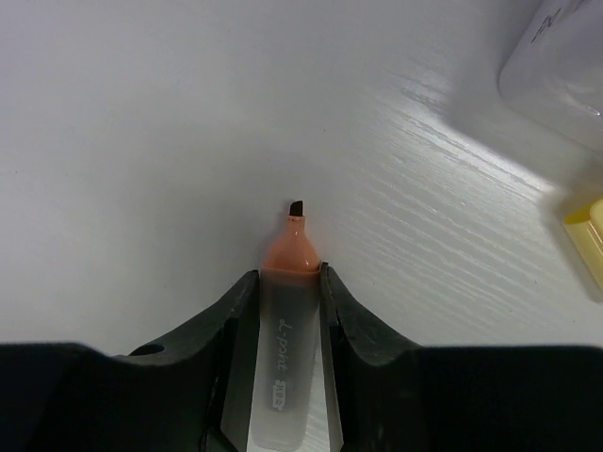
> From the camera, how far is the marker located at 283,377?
That's 14.8 cm.
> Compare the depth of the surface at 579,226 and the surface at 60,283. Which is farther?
The more distant is the surface at 60,283.
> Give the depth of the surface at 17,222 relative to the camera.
Maybe 16.4 cm.
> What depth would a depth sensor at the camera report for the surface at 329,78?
It's about 13.5 cm away.
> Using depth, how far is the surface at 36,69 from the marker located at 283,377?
Close to 16.0 cm.
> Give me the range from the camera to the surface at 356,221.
The depth is 14.3 cm.
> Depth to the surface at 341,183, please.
Approximately 14.1 cm.
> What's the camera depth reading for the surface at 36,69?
Approximately 15.0 cm.
